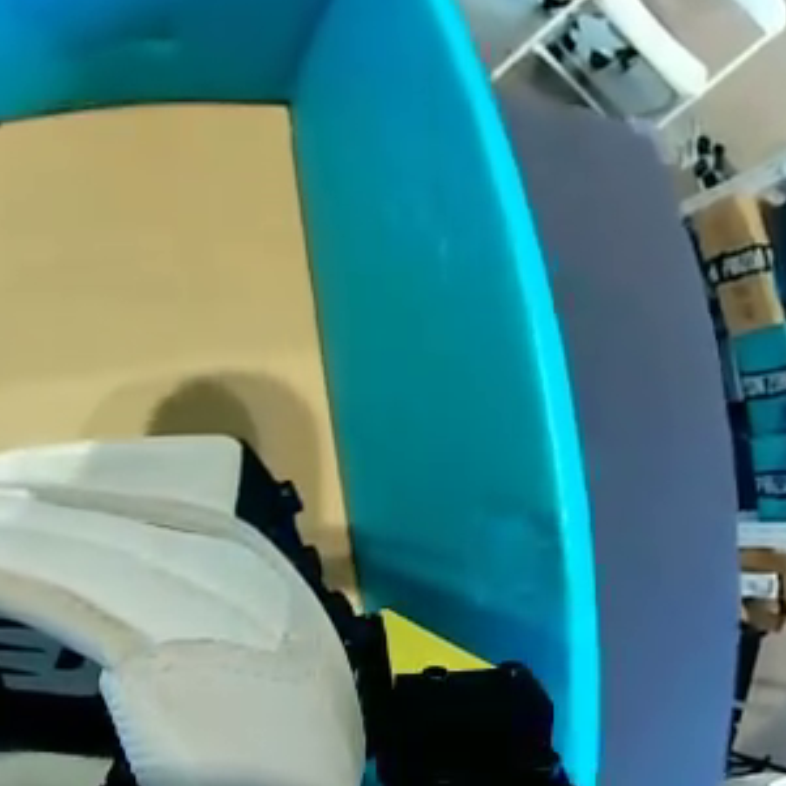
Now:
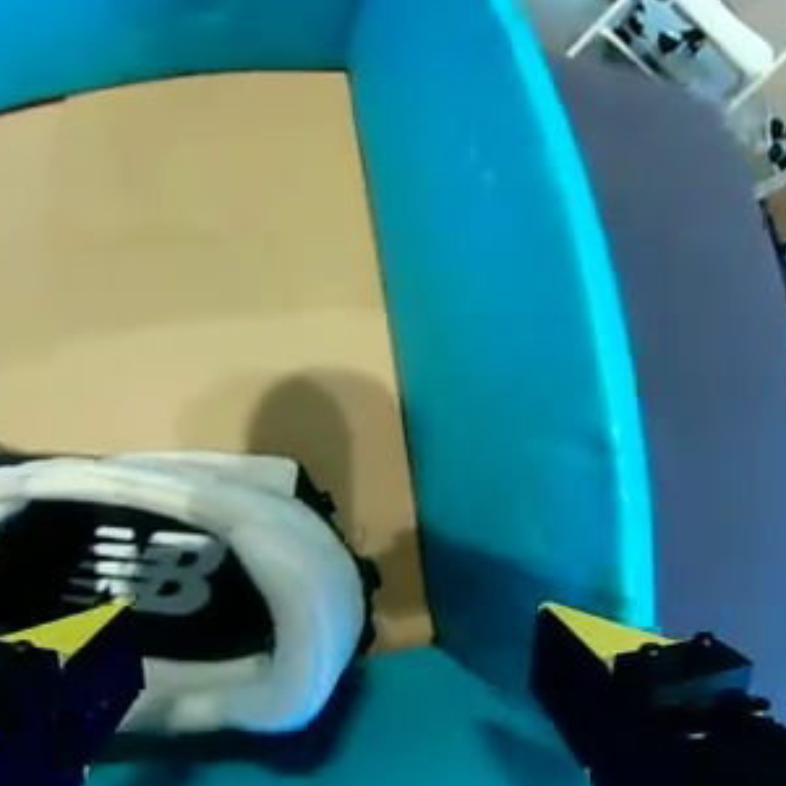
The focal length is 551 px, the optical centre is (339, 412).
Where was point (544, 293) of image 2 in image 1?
[495, 373]
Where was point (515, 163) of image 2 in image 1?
[472, 237]
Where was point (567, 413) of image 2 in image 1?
[515, 490]
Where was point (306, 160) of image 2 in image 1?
[245, 197]
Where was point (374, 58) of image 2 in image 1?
[321, 97]
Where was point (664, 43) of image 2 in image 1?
[596, 59]
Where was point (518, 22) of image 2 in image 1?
[485, 87]
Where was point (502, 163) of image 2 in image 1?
[458, 234]
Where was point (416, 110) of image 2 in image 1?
[364, 160]
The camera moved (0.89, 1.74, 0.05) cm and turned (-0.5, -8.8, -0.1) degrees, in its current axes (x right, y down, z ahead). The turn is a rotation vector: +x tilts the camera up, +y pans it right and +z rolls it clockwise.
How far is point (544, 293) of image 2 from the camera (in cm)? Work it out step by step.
Same point in image 1: (495, 373)
Lens distortion: too large to triangulate
Depth by eye ≈ 12.1 cm
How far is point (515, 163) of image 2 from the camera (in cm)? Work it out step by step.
Same point in image 1: (472, 237)
Lens distortion: too large to triangulate
Depth by eye ≈ 12.2 cm
